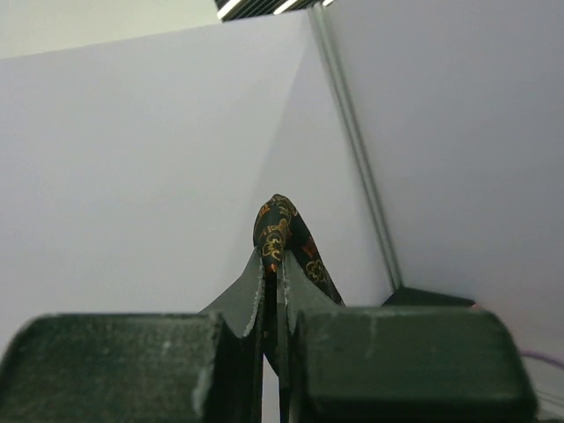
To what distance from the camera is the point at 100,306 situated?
52.3 centimetres

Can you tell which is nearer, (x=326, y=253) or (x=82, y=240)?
(x=82, y=240)

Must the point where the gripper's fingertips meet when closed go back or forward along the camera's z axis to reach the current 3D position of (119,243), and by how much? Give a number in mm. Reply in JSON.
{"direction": "forward", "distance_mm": 389}

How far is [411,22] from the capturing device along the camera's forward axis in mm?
673

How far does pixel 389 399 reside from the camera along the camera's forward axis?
30 millimetres

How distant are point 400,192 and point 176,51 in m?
0.581

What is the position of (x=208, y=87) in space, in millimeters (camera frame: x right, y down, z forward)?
(-136, -229, 628)

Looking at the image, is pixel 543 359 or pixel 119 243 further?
pixel 543 359

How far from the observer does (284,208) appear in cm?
15.3

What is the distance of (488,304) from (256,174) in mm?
608

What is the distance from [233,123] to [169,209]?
0.205 meters

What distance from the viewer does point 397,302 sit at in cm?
90.4

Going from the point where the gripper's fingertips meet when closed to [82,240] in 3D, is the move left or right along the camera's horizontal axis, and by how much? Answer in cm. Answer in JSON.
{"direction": "left", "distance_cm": 29.3}

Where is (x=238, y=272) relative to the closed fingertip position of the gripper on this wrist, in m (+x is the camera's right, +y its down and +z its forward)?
(-0.082, 0.096, 0.520)

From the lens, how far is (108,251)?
1.737ft

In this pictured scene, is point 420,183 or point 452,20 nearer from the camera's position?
point 452,20

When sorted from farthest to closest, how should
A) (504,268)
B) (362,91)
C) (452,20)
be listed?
(362,91), (504,268), (452,20)

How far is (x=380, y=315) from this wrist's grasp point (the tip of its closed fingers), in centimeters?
11.5

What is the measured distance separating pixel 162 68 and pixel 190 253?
1.044 feet

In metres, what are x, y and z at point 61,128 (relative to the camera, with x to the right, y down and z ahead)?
(-0.317, -0.122, 0.490)

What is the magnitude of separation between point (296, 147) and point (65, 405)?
2.456 ft

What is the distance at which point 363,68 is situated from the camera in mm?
789

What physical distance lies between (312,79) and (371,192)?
315 mm

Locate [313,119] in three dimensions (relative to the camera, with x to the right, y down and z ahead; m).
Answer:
(0.069, -0.214, 0.788)

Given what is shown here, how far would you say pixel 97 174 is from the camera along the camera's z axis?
519 millimetres

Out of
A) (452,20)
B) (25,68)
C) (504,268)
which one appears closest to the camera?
(25,68)

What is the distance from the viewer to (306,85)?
774 millimetres
